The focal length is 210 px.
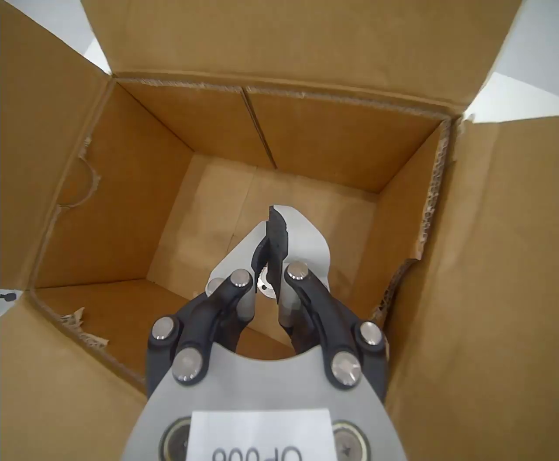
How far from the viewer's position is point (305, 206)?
28.7 cm

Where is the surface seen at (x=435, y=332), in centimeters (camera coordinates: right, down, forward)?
(8.3, 5.5, 10.0)

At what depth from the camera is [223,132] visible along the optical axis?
24.1 centimetres

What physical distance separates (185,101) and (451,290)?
0.253 m

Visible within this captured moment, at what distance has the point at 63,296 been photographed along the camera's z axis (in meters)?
0.195

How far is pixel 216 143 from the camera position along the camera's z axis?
27.9 cm

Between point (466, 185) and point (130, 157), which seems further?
point (130, 157)

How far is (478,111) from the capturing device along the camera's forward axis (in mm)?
255

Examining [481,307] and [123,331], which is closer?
[481,307]

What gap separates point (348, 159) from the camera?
0.691 feet

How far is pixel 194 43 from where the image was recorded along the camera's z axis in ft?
0.446

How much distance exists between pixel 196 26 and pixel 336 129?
0.121m

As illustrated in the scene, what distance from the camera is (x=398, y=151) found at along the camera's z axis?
0.561 feet

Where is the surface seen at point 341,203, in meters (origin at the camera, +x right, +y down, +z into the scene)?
(0.092, -0.027, 0.277)

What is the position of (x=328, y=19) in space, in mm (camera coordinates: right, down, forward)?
(30, -106, 101)

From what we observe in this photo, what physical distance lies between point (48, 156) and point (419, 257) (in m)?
0.299

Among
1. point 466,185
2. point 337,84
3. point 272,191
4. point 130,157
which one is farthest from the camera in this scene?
point 272,191

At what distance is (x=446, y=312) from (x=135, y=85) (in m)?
0.299

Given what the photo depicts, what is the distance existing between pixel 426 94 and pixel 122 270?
1.176 ft

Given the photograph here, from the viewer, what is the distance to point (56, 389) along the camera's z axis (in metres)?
0.133

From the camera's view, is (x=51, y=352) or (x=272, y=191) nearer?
(x=51, y=352)

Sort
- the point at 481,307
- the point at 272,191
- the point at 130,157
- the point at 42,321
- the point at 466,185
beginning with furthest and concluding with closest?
the point at 272,191 → the point at 130,157 → the point at 42,321 → the point at 466,185 → the point at 481,307

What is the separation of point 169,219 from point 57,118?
0.181 metres
